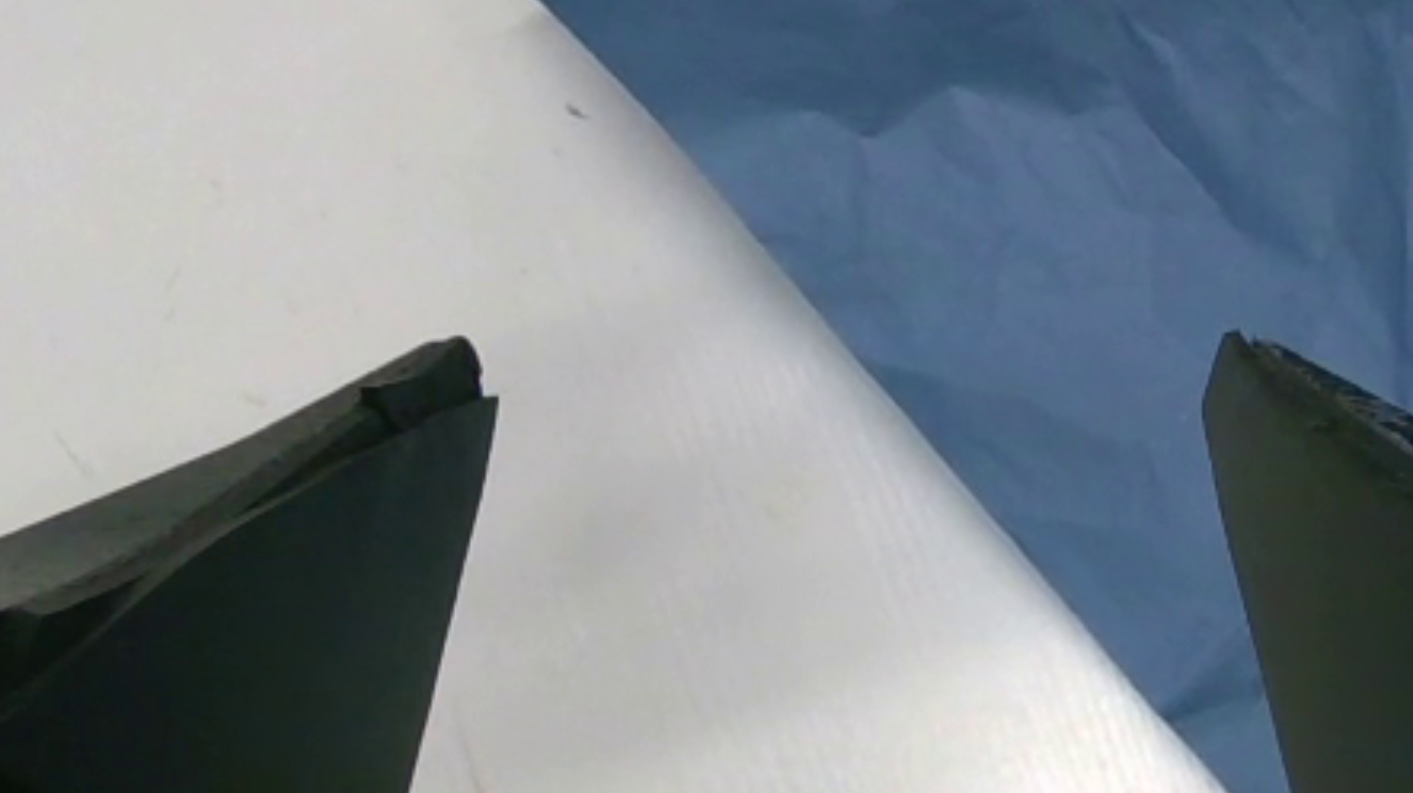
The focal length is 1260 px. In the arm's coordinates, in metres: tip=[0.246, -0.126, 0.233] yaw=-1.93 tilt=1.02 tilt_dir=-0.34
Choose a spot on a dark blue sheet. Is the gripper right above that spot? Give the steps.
Dark blue sheet: pixel (1091, 43)
Going straight down, the gripper lands at: (878, 383)
Gap right in the picture ≈ 0.063 m
Gap up in the picture ≈ 0.100 m
Picture right, in the arm's axes = (cos(yaw), sin(yaw)) = (cos(-1.93), sin(-1.93)) = (-0.352, -0.936)
Picture up, in the arm's axes = (-sin(yaw), cos(yaw)) = (0.936, -0.352)
Move = gap right · picture right + gap up · picture up = 0.063 · (-0.352, -0.936) + 0.100 · (0.936, -0.352) = (0.071, -0.094) m
New position = tip + move = (0.246, -0.126) + (0.071, -0.094) = (0.317, -0.220) m
Distance to move = √(0.071² + (-0.094)²) = 0.118 m
Lined up (within 0.02 m)? 0.118 ≥ 0.02, so no
